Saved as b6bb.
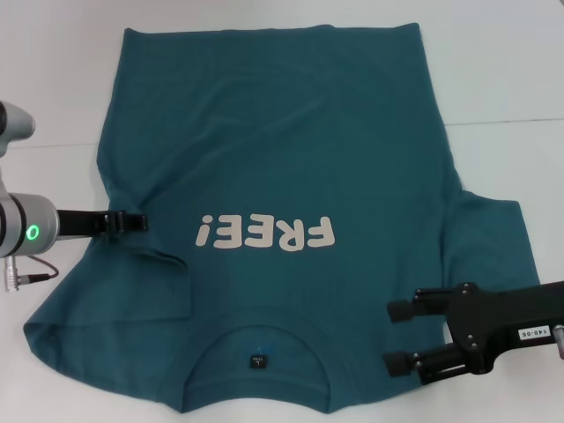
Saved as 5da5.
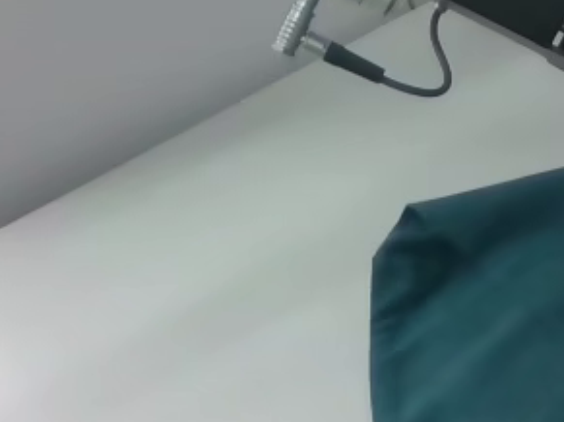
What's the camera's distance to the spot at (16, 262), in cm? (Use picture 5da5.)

80.6 cm

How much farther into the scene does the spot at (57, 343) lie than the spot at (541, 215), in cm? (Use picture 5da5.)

12.4 cm

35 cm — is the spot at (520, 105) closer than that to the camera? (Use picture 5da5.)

no

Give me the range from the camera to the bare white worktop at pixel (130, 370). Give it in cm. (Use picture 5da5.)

60.9 cm

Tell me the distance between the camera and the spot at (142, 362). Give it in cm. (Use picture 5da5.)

61.0 cm

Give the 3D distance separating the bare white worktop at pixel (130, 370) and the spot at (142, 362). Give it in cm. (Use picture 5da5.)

0.7 cm

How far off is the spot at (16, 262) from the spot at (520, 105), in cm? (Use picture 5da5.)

35.6 cm

